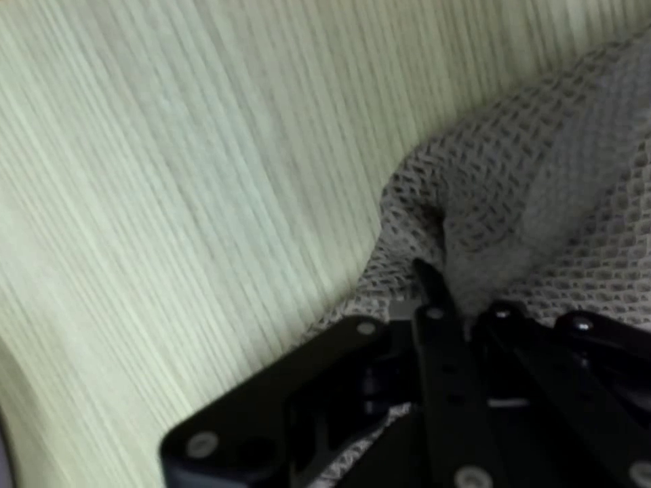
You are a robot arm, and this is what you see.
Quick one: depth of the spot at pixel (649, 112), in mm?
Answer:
The spot at pixel (649, 112) has a depth from the camera of 127 mm.
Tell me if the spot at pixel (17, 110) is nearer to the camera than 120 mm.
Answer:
no
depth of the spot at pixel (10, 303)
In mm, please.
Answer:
The camera is separated from the spot at pixel (10, 303) by 232 mm.
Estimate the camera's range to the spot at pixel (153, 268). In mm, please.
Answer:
Along the camera's viewing axis, the spot at pixel (153, 268) is 204 mm out.
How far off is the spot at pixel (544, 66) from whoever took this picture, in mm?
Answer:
The spot at pixel (544, 66) lies at roughly 141 mm from the camera.
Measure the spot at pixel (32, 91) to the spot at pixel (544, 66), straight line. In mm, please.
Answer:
Taking depth into account, the spot at pixel (32, 91) and the spot at pixel (544, 66) are 176 mm apart.
